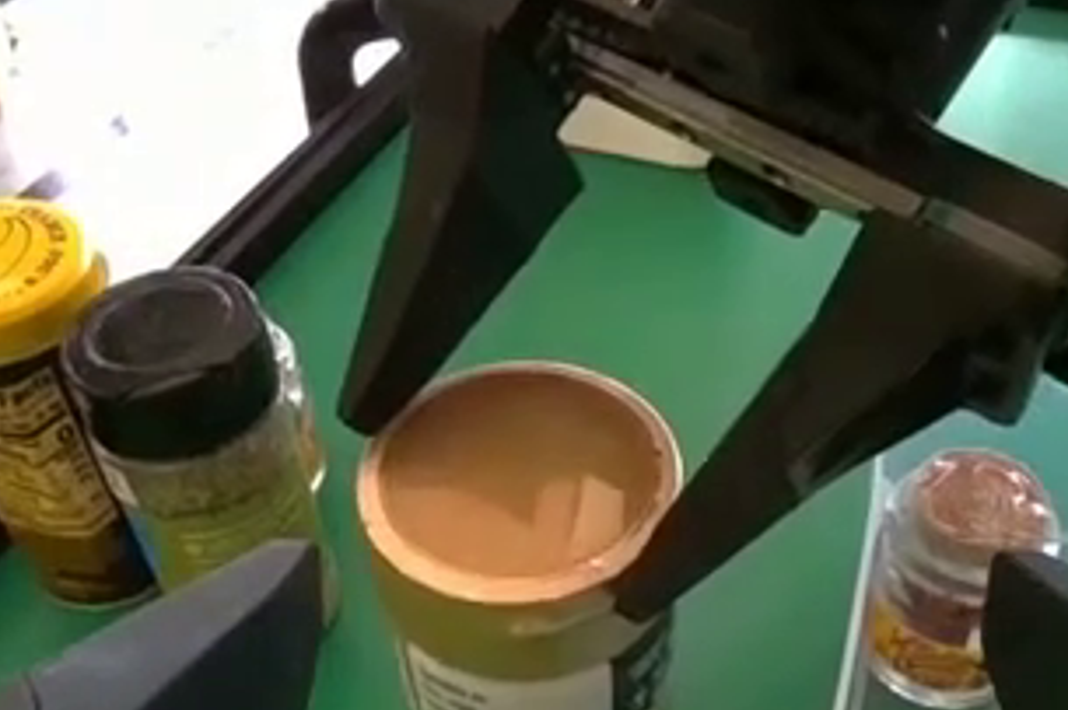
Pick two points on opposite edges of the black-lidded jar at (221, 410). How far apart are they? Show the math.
Actual size ≈ 4.7 cm
Edges: (96, 453), (301, 383)
Apparent size = √((301 - 96)² + (453 - 383)²) = 217 px
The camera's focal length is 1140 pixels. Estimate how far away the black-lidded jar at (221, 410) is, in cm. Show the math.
Distance = focal length × actual size / apparent size = 1140 × 4.7 / 217 = 24.7 cm
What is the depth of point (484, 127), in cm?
20.3
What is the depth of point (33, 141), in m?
2.237
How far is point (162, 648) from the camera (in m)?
0.079
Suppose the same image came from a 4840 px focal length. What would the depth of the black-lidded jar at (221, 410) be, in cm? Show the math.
Distance = focal length × actual size / apparent size = 4840 × 4.7 / 217 = 104.8 cm
